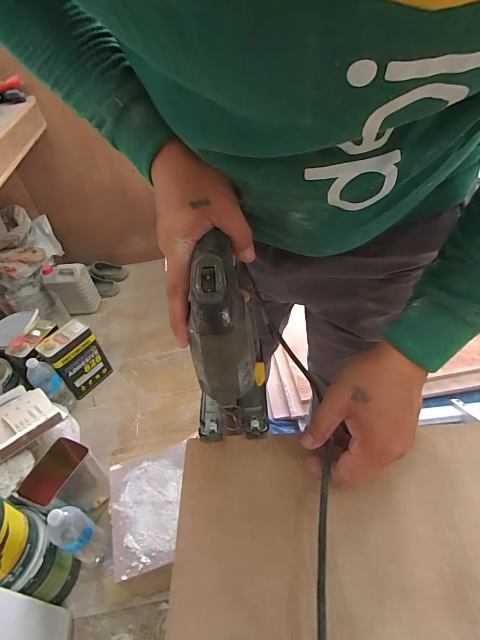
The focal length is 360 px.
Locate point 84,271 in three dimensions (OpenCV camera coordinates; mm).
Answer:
(-699, -215, 1596)

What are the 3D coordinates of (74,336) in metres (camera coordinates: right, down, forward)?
(-0.569, 0.055, 1.224)

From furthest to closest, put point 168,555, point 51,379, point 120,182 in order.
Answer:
point 120,182 > point 51,379 > point 168,555

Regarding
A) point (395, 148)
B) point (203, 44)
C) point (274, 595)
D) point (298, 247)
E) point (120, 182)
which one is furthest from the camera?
point (120, 182)

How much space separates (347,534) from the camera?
1.035ft

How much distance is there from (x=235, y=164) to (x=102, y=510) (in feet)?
3.500

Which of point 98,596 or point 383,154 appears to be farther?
point 98,596

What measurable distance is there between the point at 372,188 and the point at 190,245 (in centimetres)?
15.2

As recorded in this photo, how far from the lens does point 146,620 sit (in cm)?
85.6

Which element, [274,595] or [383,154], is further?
[274,595]

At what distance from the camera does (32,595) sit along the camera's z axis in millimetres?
776

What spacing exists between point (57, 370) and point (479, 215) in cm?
124.5

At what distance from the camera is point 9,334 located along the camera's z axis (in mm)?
1391

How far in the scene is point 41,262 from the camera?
5.274ft

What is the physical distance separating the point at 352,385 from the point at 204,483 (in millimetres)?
173

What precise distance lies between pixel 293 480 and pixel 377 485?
8.1cm

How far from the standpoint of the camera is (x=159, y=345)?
4.740ft

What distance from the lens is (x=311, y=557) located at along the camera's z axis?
30.4 cm

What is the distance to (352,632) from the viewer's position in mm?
267

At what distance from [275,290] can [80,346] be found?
3.132 feet

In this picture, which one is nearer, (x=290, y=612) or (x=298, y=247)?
(x=290, y=612)

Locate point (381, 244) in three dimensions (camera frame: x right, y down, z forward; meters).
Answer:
(0.163, -0.087, 0.410)

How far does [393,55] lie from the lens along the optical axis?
0.514 feet
